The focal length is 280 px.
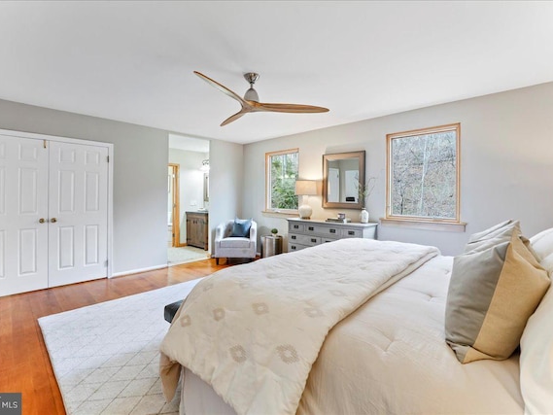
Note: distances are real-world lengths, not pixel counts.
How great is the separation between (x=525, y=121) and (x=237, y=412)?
147 inches

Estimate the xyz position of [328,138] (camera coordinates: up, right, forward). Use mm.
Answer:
(1153, 868, 4654)

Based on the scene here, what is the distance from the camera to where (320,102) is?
3.41 m

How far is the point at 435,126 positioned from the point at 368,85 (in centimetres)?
125

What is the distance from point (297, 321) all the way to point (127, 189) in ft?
13.6

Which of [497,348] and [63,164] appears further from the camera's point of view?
[63,164]

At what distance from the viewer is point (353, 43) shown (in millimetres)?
2142

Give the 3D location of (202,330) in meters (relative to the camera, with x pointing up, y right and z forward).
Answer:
(-0.60, -0.36, 1.32)

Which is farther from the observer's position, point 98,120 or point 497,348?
point 98,120

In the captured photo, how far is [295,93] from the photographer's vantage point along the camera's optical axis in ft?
10.2

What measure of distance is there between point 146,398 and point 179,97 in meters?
2.94

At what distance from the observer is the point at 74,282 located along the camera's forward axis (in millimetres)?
3861

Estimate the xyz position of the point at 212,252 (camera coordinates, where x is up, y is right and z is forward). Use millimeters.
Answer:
(-907, -1311, 5559)

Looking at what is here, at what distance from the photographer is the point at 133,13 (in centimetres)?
176

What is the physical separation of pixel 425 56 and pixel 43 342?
407 cm

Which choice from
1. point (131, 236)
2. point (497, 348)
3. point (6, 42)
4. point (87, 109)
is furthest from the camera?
point (131, 236)

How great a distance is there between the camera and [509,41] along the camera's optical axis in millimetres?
2137

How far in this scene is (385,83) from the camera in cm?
287

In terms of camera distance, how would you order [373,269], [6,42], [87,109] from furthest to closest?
[87,109] → [6,42] → [373,269]

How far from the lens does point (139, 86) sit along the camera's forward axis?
9.54ft

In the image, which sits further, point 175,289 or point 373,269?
point 175,289

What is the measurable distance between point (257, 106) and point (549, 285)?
227cm

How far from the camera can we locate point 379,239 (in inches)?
159
